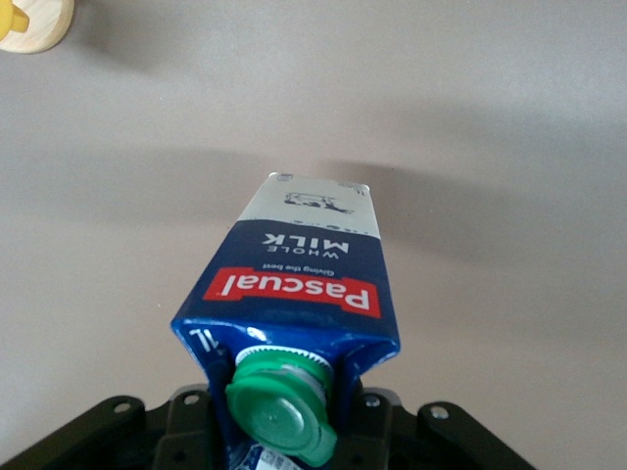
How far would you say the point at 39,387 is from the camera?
0.593 m

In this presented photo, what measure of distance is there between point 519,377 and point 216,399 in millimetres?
533

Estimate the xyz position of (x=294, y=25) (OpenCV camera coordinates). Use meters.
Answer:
(-0.022, -0.216, 0.382)

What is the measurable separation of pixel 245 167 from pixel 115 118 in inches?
6.18

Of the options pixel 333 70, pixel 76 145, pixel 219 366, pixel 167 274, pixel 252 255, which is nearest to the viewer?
pixel 219 366

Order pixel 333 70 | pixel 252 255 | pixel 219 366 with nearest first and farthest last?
pixel 219 366 → pixel 252 255 → pixel 333 70

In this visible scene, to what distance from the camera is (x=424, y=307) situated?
492 mm

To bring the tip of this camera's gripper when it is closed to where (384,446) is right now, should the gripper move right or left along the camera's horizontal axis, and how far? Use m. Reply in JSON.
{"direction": "right", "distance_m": 0.027}

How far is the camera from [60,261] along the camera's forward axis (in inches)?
19.85

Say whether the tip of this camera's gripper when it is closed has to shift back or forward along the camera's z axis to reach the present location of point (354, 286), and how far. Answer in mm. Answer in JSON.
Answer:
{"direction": "back", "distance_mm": 31}

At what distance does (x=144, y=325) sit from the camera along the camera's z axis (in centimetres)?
53.4

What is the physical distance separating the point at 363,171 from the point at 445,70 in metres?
0.133

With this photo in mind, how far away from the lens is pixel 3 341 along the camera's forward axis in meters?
0.561

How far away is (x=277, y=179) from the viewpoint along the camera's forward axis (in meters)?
0.249

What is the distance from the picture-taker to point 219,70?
402 millimetres

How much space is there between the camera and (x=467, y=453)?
0.092 metres

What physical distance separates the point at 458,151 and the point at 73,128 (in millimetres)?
438

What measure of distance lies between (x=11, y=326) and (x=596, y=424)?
2.828 feet

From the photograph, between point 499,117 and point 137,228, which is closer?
point 499,117

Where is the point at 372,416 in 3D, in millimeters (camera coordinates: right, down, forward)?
(16, 51, 108)

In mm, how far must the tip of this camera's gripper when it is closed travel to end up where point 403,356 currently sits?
394

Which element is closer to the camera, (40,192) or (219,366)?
(219,366)

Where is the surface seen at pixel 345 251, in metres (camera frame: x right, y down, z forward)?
(0.012, 0.005, 0.158)

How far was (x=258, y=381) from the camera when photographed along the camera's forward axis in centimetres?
10.8

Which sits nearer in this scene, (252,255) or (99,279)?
(252,255)

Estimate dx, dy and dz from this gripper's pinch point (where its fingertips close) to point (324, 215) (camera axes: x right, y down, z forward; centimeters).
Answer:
(1.5, -7.4, 3.1)

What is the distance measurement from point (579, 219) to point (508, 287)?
0.111 meters
